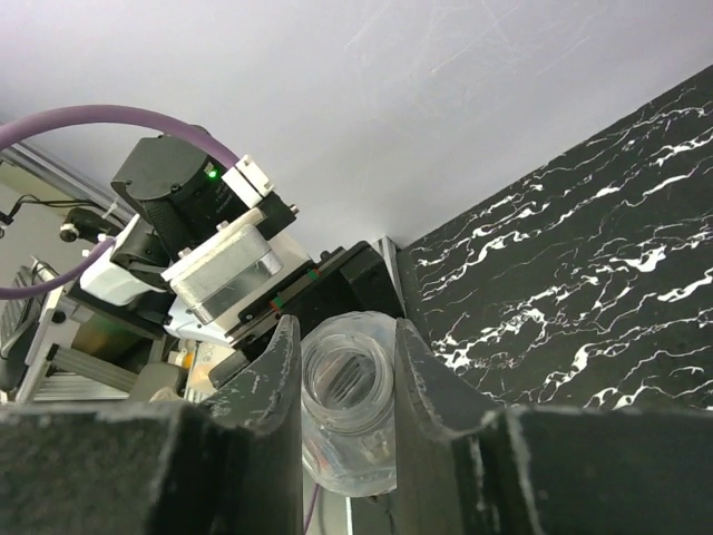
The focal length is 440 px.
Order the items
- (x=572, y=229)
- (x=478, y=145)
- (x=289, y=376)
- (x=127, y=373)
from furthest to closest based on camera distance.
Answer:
(x=127, y=373) → (x=478, y=145) → (x=572, y=229) → (x=289, y=376)

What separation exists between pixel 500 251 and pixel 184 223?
1.647 ft

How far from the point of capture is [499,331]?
57.6cm

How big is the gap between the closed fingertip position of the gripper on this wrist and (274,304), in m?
0.09

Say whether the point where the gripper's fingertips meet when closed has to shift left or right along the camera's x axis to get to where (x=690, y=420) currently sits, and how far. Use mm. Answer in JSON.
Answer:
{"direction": "right", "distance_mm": 27}

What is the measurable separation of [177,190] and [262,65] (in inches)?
17.30

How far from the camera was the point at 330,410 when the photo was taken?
0.15m

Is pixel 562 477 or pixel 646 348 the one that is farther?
pixel 646 348

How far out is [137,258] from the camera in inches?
12.49

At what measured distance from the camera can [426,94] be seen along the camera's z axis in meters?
0.63

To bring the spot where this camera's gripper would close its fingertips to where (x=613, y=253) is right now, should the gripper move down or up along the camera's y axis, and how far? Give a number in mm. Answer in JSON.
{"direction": "up", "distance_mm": 42}

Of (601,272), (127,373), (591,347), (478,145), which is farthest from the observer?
(127,373)

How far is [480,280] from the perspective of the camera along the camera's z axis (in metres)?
0.64

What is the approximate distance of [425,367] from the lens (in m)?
0.10

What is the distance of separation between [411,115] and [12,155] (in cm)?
59.0

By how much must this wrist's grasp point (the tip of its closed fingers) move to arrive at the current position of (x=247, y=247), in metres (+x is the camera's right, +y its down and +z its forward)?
(-0.045, -0.029, 0.030)

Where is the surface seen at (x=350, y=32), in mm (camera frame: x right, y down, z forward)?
(-14, -315, 570)

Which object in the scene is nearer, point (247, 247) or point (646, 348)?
point (247, 247)

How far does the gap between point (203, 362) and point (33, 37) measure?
584mm

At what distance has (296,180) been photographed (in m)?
0.73

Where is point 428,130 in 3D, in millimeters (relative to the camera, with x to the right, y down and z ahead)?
(104, -219, 675)

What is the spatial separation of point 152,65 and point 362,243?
0.52 m

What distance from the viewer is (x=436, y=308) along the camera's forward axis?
2.184 feet

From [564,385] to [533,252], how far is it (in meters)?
0.20

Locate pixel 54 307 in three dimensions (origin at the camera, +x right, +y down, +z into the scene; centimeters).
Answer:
(-43.0, 4.9, 60.5)

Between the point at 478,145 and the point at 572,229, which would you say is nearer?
the point at 572,229

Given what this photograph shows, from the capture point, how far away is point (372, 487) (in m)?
0.16
